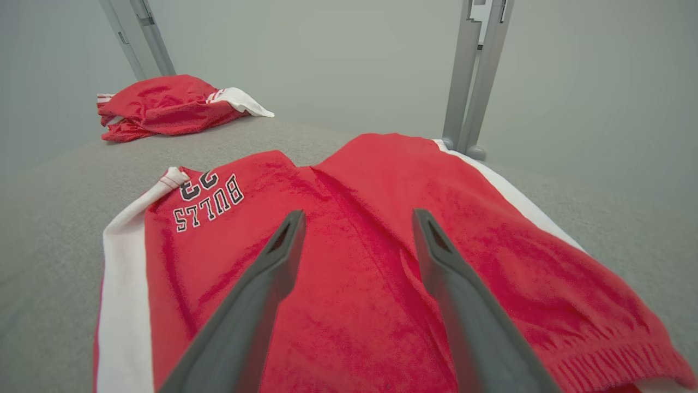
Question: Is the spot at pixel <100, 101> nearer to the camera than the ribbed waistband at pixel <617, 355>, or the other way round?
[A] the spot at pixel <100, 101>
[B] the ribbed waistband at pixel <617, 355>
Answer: B

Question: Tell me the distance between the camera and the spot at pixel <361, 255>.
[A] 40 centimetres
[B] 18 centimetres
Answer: B

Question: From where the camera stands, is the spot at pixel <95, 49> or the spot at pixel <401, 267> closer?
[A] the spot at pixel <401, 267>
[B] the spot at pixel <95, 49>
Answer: A

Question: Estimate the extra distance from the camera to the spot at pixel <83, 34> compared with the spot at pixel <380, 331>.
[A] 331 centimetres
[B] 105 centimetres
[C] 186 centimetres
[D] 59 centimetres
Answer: D

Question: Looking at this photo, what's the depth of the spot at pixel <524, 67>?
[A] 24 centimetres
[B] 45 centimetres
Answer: B

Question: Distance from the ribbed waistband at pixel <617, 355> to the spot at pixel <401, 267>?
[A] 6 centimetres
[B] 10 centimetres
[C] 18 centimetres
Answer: B

